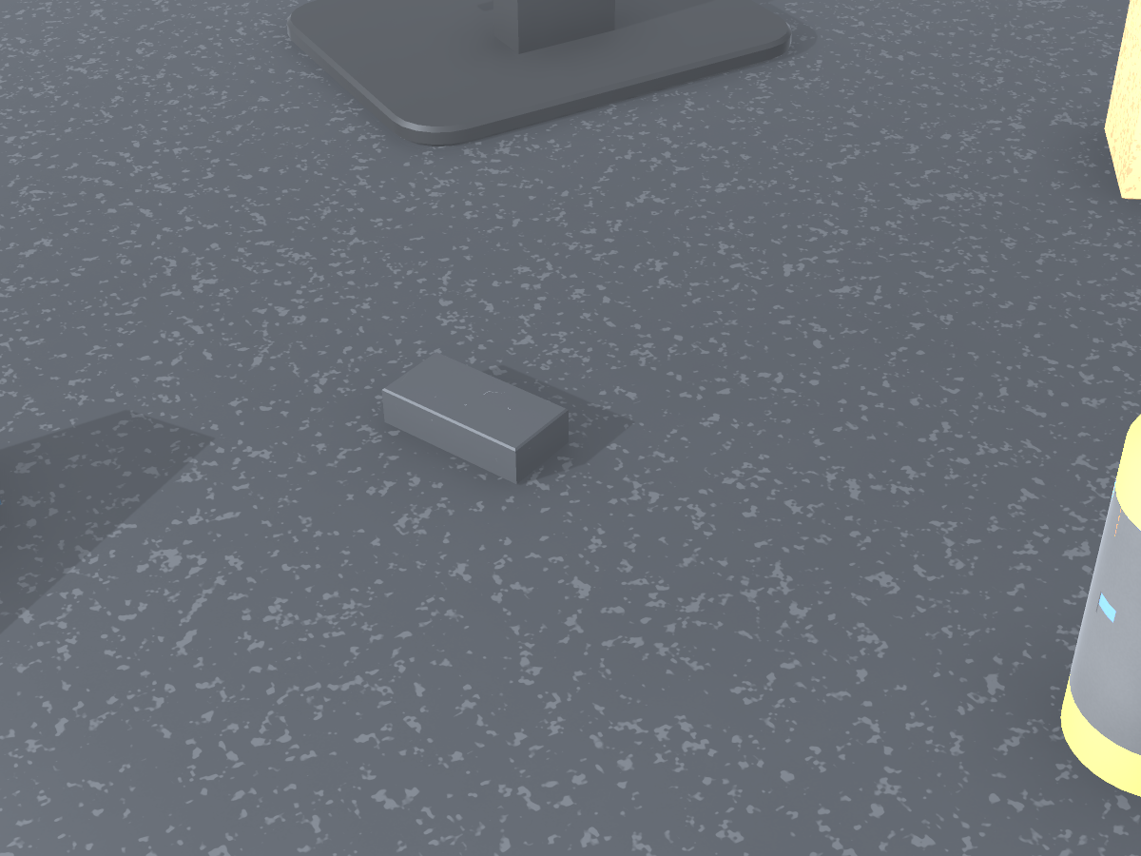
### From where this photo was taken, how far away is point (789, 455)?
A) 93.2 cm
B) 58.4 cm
B) 58.4 cm

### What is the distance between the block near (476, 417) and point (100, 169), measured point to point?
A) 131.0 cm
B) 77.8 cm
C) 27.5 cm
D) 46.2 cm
C) 27.5 cm

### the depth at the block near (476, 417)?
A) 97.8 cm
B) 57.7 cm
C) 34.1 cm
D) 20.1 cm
B) 57.7 cm

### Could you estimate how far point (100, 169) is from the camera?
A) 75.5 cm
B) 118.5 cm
A) 75.5 cm

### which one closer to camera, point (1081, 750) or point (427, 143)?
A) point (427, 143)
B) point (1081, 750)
B) point (1081, 750)

